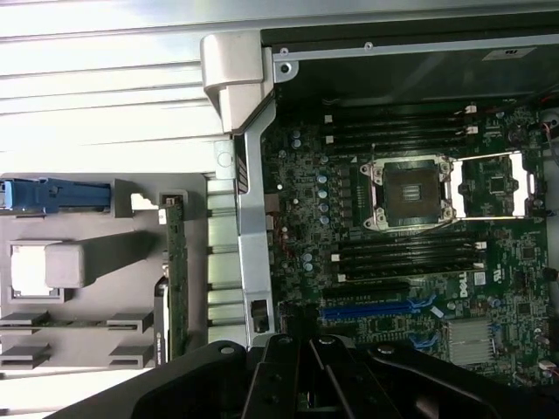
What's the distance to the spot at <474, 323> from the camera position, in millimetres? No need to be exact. That's 354 millimetres.
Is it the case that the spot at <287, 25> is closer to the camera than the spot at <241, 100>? no
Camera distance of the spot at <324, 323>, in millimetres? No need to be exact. Estimated at 353 millimetres.
